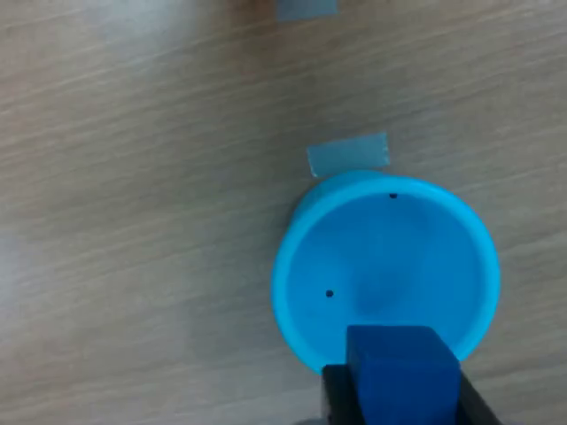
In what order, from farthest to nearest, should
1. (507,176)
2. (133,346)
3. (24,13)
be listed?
(133,346)
(507,176)
(24,13)

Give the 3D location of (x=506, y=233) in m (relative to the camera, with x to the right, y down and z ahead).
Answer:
(0.127, 0.011, 0.311)

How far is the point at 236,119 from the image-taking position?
0.293m

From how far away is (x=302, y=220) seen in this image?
9.15 inches

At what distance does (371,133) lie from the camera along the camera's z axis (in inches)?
11.65

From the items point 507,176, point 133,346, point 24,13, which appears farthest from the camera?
point 133,346

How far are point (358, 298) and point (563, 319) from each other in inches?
4.88

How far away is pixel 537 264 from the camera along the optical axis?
0.316 meters

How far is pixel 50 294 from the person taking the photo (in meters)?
0.315

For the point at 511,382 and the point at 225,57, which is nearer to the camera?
the point at 225,57

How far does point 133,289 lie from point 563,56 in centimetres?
26.8

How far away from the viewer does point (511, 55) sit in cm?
28.8

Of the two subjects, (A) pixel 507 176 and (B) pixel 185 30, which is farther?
(A) pixel 507 176

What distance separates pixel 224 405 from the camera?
1.097ft

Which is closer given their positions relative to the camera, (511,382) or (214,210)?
(214,210)

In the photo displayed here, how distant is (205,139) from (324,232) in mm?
84

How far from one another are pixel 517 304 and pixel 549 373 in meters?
0.051

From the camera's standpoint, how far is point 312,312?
29.3 centimetres

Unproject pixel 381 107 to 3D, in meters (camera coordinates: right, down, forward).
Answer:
(0.053, -0.058, 0.293)

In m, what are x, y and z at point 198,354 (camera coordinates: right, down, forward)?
(-0.050, 0.084, 0.326)

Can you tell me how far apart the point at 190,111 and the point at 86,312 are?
13.3cm

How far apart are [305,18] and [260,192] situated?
95 millimetres

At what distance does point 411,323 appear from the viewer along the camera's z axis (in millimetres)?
282
